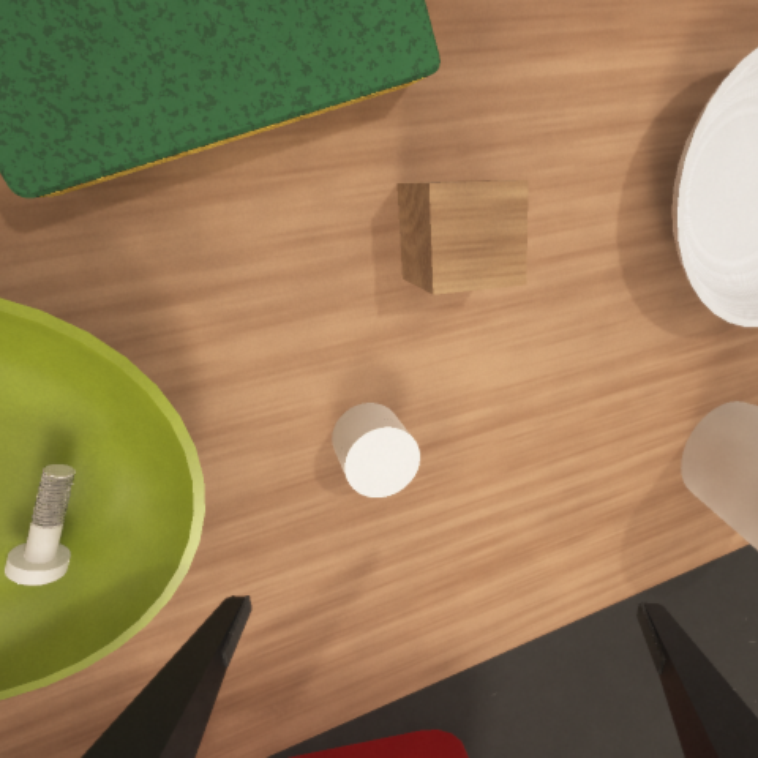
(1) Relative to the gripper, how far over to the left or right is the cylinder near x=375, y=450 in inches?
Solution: left: 1.0
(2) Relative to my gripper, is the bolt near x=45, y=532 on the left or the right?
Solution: left
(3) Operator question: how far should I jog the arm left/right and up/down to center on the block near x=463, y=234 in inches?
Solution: right: 0.2 / up: 2.6
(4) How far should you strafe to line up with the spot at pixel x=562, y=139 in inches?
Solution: right: 1.6
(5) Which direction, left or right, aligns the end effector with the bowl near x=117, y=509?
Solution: left
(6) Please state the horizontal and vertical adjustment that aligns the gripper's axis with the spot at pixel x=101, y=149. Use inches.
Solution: left: 3.2 / up: 3.6
